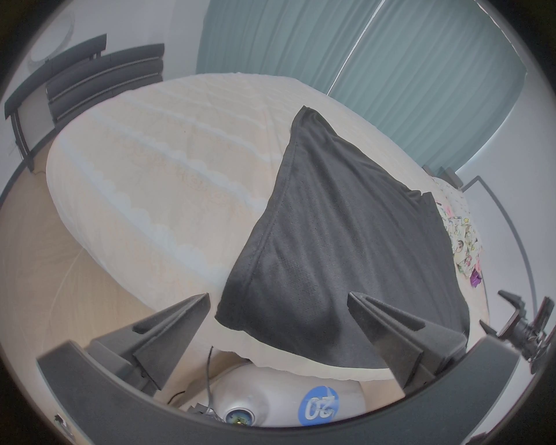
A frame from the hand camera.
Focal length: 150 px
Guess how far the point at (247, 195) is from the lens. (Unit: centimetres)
Around 14.7 centimetres
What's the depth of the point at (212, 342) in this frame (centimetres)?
Around 9.0 centimetres
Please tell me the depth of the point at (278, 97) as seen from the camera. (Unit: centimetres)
Around 38.7 centimetres
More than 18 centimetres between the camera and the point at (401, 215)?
Yes
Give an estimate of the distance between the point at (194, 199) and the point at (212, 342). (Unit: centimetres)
Around 11.8 centimetres
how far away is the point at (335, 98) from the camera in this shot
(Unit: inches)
Around 44.3 inches
